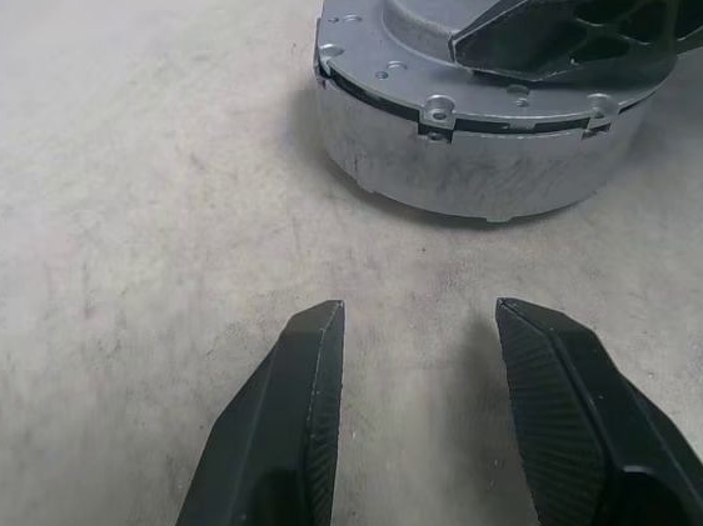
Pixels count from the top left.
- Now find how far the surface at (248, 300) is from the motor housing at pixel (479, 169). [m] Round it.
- 0.06 meters
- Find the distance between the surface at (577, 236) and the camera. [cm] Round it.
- 12 centimeters
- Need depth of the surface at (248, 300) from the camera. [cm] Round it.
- 11 centimeters
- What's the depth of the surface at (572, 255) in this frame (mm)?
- 113 millimeters
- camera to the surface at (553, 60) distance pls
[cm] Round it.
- 10 centimeters
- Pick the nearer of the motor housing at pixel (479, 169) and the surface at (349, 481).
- the surface at (349, 481)
